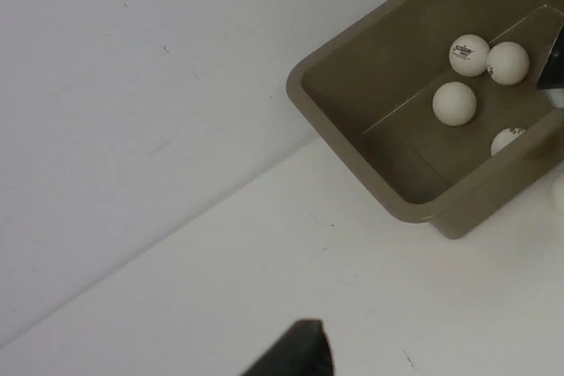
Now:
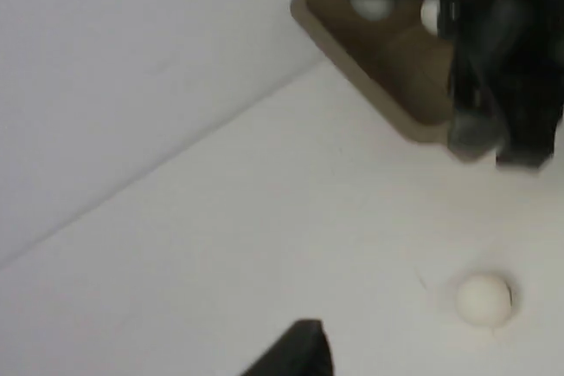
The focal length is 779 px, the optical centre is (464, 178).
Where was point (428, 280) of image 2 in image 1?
[413, 354]
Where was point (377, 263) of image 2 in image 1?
[364, 337]
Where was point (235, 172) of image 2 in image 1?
[227, 247]
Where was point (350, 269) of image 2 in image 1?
[338, 343]
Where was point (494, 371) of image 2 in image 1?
out of view
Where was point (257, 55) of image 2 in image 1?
[251, 135]
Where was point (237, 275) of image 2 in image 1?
[226, 349]
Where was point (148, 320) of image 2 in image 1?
out of view
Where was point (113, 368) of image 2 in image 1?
out of view
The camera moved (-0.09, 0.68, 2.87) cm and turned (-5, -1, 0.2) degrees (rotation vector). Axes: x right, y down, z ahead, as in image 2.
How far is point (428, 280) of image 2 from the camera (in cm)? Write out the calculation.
In image 1: (413, 354)
Lens distortion: small
With the camera's turn undone = (413, 354) rotated by (5, 1, -0.2) degrees = (428, 284)
Disparity in y = 284 − 280 = 4 px, too small to triangulate
Estimated depth ≈ 57.6 cm
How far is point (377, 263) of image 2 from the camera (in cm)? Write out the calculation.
In image 1: (364, 337)
Lens distortion: small
With the camera's turn undone = (364, 337) rotated by (5, 1, -0.2) degrees = (380, 267)
Disparity in y = 267 − 263 = 4 px, too small to triangulate
Estimated depth ≈ 59.5 cm
